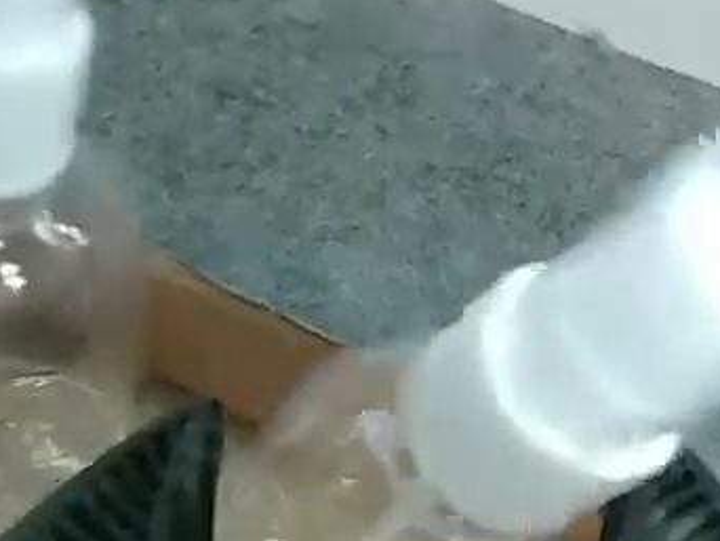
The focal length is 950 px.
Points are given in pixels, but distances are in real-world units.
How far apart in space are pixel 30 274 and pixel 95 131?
0.13m

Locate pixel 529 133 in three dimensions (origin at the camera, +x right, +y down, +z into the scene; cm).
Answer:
(4.7, -3.8, 26.2)

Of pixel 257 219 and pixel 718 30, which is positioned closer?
pixel 257 219

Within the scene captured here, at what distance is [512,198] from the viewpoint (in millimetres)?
250

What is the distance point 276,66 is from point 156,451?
0.549 feet

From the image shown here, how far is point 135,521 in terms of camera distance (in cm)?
9.8

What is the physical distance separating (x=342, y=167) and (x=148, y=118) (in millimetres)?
51

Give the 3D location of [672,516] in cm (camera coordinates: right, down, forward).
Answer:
(3.2, 2.5, 9.9)

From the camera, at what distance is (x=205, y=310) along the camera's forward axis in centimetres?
17.7

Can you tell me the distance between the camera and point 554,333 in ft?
0.25

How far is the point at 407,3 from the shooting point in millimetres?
278

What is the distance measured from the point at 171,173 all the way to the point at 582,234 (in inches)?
4.19

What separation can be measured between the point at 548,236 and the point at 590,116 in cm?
4.5

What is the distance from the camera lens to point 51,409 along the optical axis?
13.8cm

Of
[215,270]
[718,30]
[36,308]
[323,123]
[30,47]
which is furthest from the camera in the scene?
[718,30]

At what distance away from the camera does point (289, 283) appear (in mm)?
224

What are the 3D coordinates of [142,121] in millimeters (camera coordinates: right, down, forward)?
(-56, -38, 239)

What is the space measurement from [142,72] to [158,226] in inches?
1.90

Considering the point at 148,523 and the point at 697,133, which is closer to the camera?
the point at 148,523

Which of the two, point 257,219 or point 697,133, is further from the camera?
point 697,133

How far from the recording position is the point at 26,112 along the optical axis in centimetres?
9.2

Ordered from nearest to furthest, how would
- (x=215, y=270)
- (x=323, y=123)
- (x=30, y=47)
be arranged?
(x=30, y=47) → (x=215, y=270) → (x=323, y=123)

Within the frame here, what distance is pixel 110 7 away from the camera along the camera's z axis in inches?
10.10
